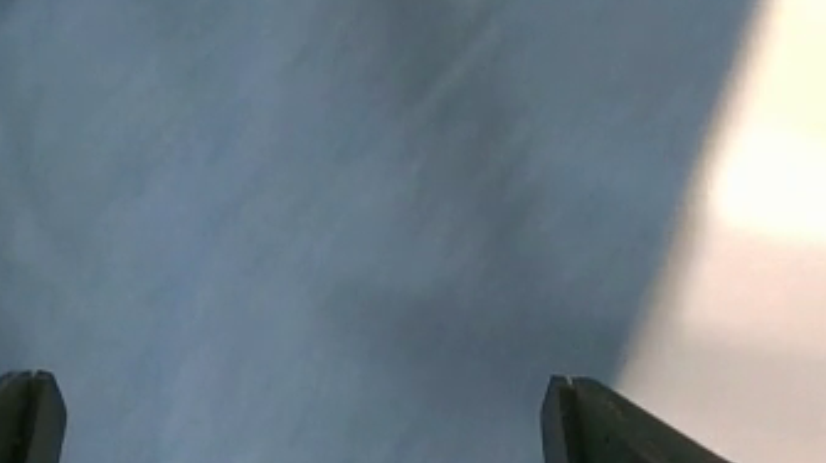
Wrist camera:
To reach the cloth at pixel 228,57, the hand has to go left.
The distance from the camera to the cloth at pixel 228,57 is 0.27m.
